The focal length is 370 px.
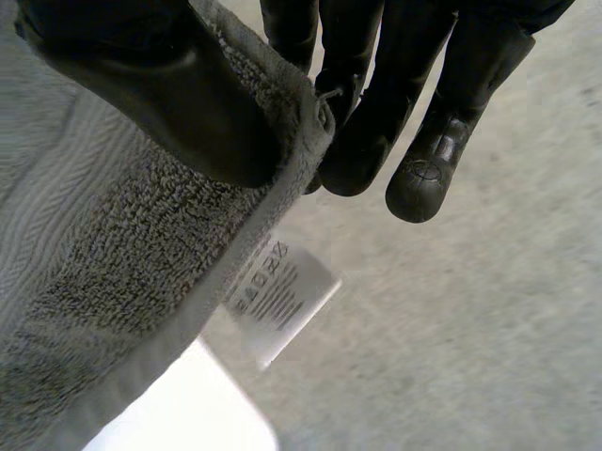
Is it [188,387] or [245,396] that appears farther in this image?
[245,396]

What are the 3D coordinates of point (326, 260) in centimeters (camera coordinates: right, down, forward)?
(5.5, 7.3, 70.5)

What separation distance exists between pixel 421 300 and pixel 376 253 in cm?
12.2

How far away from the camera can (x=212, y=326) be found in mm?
737

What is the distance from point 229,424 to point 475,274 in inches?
20.11

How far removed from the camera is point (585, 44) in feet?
1.98

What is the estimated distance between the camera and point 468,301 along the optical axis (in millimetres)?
680

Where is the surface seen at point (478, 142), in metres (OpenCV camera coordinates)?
(0.317, -0.141, 0.647)

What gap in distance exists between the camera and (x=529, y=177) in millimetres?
641

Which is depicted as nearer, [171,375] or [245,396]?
[171,375]

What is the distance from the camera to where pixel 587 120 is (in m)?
0.62

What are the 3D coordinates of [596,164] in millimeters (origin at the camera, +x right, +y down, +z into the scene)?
(508, -98, 623)

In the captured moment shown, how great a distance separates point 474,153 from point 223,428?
639 millimetres

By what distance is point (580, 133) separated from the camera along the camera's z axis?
0.62 metres

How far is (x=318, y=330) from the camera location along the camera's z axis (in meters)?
0.72

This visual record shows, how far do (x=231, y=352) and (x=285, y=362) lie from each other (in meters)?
0.11

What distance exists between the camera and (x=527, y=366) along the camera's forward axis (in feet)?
2.23

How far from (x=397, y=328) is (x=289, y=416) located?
282 mm

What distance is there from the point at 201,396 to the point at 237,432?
9.1 cm

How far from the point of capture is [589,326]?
0.66 m
